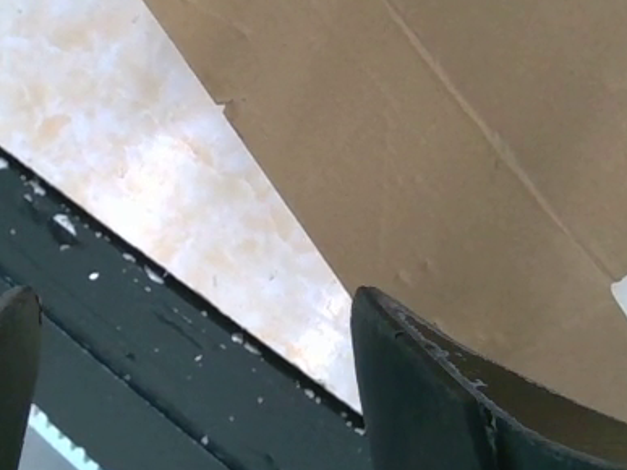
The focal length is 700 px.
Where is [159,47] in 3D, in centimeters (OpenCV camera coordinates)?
(-8.4, -10.2, 37.1)

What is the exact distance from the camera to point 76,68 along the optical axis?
386mm

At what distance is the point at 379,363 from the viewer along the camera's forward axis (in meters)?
0.129

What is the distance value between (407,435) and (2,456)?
0.067 m

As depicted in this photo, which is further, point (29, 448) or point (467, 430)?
point (29, 448)

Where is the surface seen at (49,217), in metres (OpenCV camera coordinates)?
(-0.157, -0.010, 0.399)

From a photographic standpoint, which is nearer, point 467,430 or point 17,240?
point 467,430

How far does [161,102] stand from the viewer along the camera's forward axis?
0.371m

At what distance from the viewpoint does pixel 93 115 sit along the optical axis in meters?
0.385

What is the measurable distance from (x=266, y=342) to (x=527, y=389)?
0.273 metres

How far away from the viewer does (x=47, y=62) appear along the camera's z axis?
392mm

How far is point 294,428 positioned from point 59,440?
0.149 meters

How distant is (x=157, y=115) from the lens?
1.221 ft

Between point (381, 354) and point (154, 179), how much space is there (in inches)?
10.74

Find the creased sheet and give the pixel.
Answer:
(532, 21)

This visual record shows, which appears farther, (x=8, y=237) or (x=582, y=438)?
(x=8, y=237)

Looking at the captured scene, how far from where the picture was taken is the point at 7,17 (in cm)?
39.9

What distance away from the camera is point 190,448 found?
0.375 m
